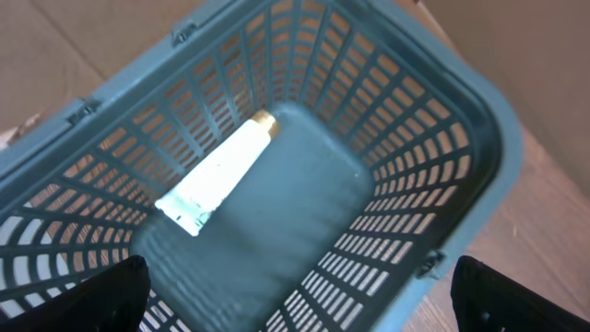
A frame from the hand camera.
Weighing the spot at <317, 247> against the spot at <58, 199> for camera distance, the nearer is the spot at <58, 199>.
From the viewpoint of this photo, the spot at <337, 100> is 17.0 inches away.
Looking through the camera, the spot at <336, 35> is about 13.1 inches away.
The spot at <45, 137> lies at a distance from the spot at <88, 290> of about 9.3 inches.
The picture puts the spot at <543, 133> at a depth of 22.7 inches.
How much farther the spot at <45, 137> is than the spot at <88, 290> from the camera: 6.7 inches.
